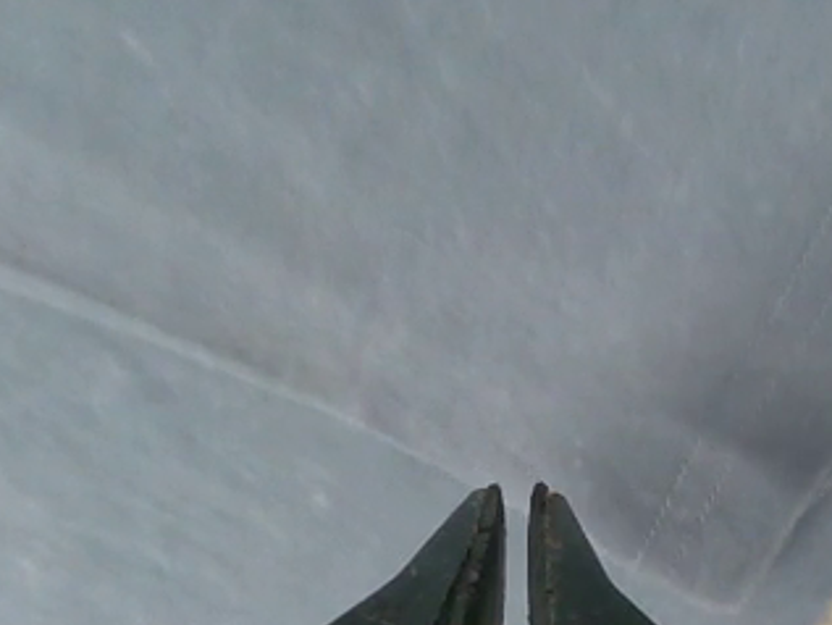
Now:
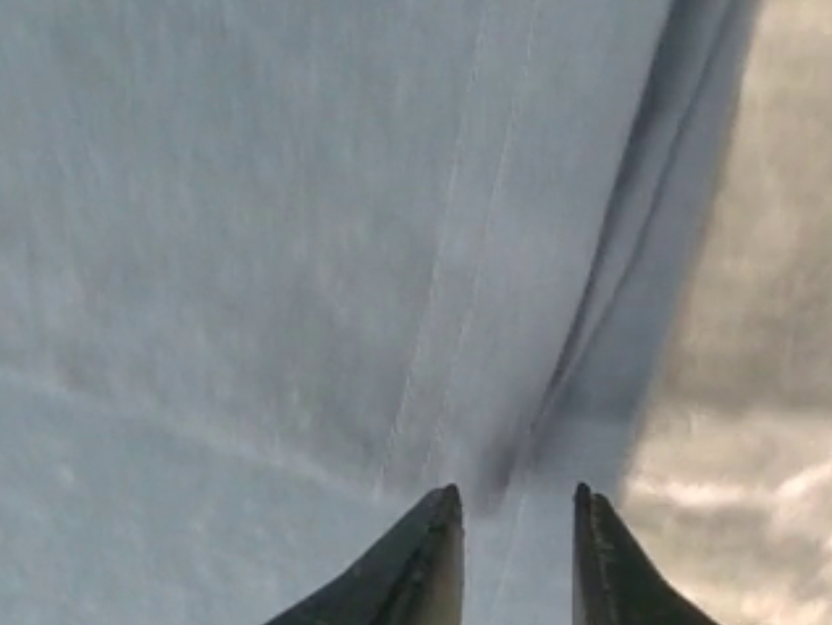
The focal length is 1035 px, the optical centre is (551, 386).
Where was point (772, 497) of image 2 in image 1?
out of view
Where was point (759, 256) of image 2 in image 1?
out of view
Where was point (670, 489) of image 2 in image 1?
out of view
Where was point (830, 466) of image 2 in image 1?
out of view
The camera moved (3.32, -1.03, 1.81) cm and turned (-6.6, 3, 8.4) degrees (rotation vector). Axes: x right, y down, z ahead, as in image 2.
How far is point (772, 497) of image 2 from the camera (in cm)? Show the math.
In image 1: out of view, so can't triangulate
Depth by eye ≈ 17.9 cm
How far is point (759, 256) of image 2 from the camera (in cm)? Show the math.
In image 1: out of view, so can't triangulate
Depth by eye ≈ 14.9 cm
